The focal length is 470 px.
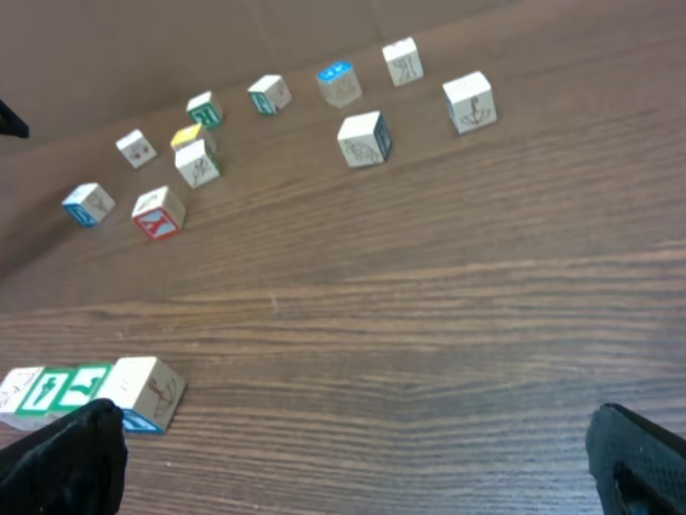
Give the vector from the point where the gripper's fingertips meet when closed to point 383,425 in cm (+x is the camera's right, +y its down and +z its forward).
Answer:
(1.4, 4.3, 11.8)

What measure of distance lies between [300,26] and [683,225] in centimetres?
48.2

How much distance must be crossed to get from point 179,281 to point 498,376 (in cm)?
24.8

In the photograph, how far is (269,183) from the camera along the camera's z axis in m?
0.410

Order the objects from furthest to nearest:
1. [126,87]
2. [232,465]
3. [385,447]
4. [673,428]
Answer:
[126,87], [232,465], [385,447], [673,428]

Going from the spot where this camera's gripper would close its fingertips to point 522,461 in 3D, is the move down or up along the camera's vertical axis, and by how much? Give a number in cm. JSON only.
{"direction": "down", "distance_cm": 4.6}

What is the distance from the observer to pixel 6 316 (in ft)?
1.390

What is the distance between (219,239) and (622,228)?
283mm

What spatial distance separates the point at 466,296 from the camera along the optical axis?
0.244 metres

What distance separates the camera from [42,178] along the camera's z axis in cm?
67.0

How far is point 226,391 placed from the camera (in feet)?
0.869

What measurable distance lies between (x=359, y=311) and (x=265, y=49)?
454 millimetres

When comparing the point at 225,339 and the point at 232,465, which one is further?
the point at 225,339

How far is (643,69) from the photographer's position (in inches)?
12.47

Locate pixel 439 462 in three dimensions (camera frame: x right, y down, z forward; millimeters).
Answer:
(41, 86, 191)

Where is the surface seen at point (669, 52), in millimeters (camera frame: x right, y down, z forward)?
(236, -148, 319)

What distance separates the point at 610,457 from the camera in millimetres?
85

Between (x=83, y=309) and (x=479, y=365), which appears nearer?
(x=479, y=365)

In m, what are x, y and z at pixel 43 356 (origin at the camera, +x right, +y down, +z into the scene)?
(-0.224, 0.074, 0.358)

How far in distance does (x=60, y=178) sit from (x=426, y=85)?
20.00 inches

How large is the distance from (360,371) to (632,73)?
286mm

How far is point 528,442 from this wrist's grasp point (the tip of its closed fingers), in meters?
0.119

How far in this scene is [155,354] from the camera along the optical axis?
31.0 cm

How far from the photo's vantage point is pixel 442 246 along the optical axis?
27.6 cm

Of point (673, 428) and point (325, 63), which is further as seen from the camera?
point (325, 63)

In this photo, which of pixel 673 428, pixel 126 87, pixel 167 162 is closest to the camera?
pixel 673 428

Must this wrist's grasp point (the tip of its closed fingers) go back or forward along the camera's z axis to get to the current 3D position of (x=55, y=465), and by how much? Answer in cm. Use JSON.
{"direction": "back", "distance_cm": 1.9}
